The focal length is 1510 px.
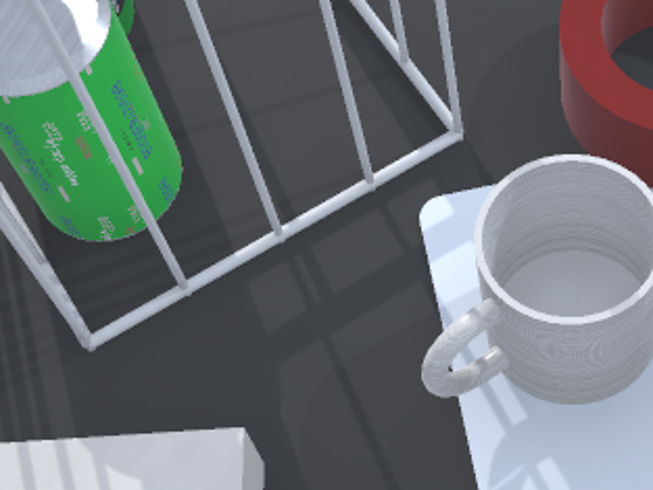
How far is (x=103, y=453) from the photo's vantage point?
602 millimetres

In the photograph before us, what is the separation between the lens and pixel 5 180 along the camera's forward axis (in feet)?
2.369

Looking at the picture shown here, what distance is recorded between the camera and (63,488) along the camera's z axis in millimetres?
598

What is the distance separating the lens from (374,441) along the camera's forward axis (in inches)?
24.85

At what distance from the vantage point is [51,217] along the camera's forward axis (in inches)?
27.23

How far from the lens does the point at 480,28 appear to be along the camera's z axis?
0.725m

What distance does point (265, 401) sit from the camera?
0.648 meters

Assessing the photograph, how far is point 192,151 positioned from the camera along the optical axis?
28.14 inches

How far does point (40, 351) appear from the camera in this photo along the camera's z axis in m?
0.676
